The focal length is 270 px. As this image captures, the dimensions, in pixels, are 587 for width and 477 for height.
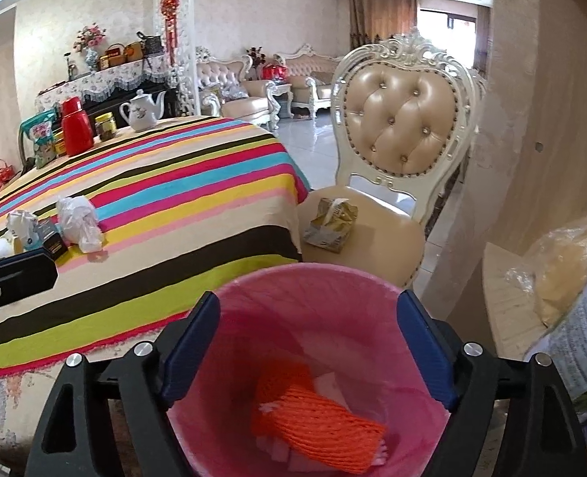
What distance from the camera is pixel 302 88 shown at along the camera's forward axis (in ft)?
11.516

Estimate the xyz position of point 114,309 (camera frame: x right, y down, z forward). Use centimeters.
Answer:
(-19.7, 8.0, 23.7)

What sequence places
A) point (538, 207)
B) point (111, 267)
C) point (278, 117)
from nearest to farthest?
point (538, 207), point (111, 267), point (278, 117)

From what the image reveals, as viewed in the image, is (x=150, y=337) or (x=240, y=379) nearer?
(x=150, y=337)

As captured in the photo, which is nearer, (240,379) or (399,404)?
(399,404)

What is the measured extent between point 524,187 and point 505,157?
41 millimetres

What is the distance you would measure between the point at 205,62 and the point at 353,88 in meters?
2.980

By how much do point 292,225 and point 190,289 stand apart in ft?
0.663

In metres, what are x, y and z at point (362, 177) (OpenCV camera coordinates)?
(0.262, -0.234, 0.976)

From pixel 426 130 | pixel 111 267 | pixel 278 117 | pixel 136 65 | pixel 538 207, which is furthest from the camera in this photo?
pixel 278 117

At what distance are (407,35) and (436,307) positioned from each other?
0.855 m

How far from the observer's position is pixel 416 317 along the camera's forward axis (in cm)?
9.1

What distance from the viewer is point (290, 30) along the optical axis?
3.573 meters

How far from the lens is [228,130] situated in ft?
2.434

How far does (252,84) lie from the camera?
3058mm

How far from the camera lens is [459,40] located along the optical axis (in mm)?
2998

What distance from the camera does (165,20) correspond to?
191.2 centimetres

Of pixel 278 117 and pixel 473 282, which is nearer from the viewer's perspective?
pixel 473 282

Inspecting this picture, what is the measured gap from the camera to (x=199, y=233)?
1.120ft

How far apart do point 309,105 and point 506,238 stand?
3.931 meters

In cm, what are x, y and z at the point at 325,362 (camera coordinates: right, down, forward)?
(3.8, 15.5, 30.6)

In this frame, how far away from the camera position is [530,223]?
215 millimetres

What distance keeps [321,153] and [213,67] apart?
6.254 ft
